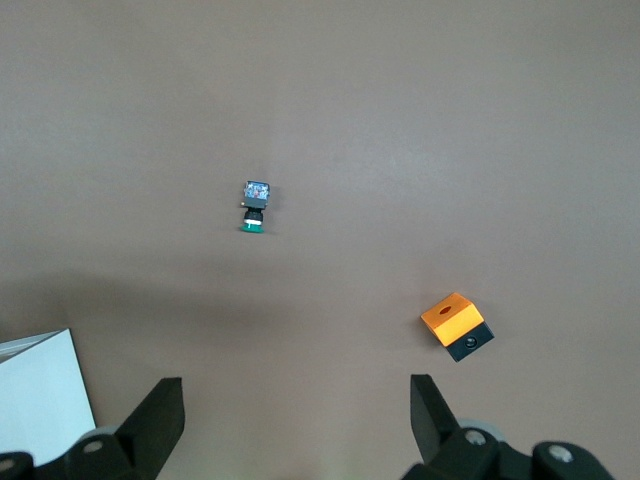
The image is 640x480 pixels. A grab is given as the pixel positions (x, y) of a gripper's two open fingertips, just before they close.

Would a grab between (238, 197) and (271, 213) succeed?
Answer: Yes

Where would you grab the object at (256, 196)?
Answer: [[239, 204], [273, 209]]

